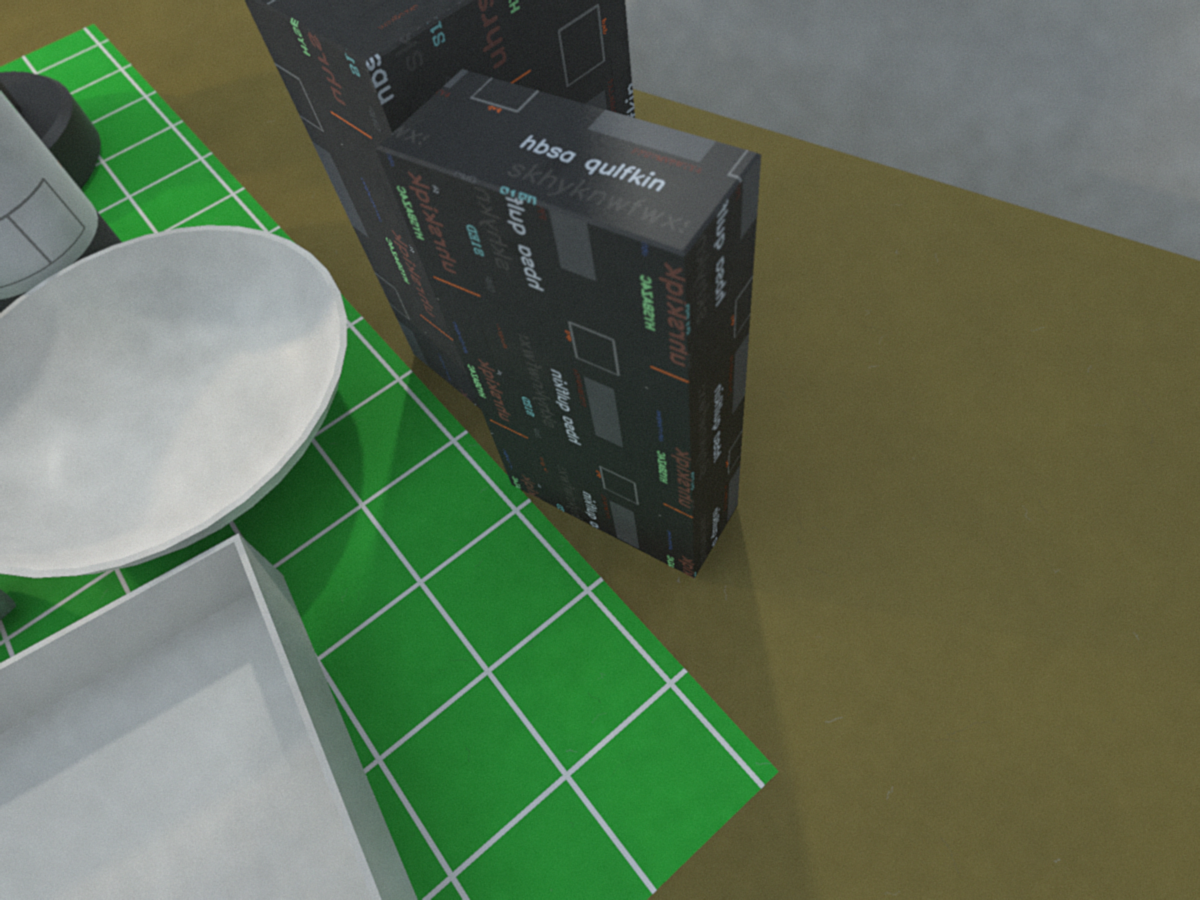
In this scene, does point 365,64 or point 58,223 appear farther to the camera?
point 58,223

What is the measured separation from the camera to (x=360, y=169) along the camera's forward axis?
0.267m

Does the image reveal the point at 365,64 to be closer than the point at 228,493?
Yes

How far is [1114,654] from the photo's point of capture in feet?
0.898

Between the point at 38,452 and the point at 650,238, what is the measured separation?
0.328 meters

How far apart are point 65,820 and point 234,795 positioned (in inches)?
2.39

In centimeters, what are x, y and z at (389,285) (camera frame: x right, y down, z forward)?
(-8.8, -6.9, 33.4)

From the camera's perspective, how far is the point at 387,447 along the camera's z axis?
0.355m

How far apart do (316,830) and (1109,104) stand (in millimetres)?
544

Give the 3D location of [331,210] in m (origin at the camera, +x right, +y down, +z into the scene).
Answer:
(-0.151, -0.135, 0.449)

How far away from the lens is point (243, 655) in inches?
12.04

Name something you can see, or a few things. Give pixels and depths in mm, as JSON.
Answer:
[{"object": "bowl", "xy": [159, 394], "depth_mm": 382}]

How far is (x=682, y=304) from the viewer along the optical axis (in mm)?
179

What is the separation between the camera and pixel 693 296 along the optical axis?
7.10 inches

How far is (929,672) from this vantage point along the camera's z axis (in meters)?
0.277

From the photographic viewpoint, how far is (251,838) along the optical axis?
269 millimetres

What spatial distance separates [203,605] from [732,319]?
233 millimetres
